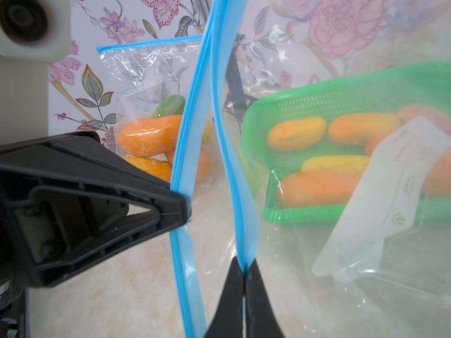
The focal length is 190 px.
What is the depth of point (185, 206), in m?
0.091
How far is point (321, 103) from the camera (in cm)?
36.6
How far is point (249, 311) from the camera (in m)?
0.063
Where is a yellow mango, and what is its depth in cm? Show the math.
Pixel: (294, 135)
Edge pixels: (266, 139), (325, 130)
Size in pixels = √((325 - 266)² + (139 - 130)²) = 60 px
Actual size ≈ 11.2 cm
Distance from the camera = focal length · actual size / size in pixels = 190 · 11.2 / 60 = 35.5 cm
